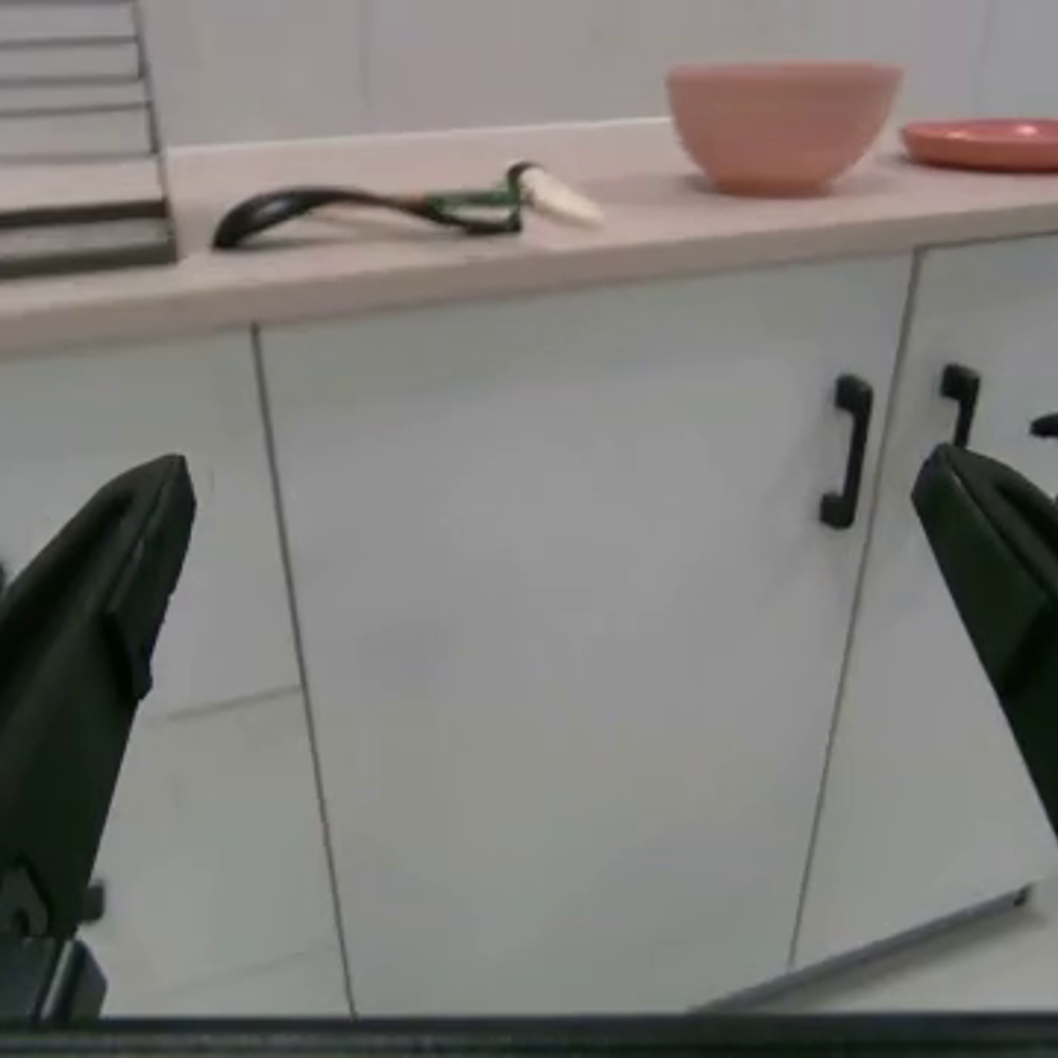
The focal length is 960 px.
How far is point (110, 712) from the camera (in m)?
0.10
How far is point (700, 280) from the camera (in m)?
0.53
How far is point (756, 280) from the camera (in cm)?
54.6
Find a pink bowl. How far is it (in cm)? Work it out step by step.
Pixel: (780, 121)
Endpoints: (677, 129), (880, 129)
Apparent span = 880 - 677 = 203 px
Actual span ≈ 12.6 cm
Distance = focal length · actual span / apparent span = 960 · 12.6 / 203 = 59.6 cm
